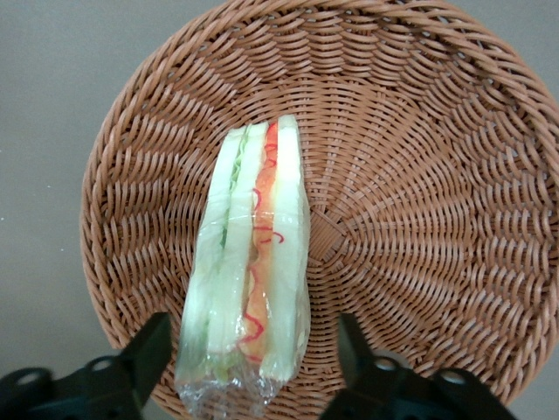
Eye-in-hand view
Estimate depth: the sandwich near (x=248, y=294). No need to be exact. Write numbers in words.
Fourteen centimetres
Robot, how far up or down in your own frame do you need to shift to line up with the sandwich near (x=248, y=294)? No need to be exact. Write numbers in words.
Up: two centimetres
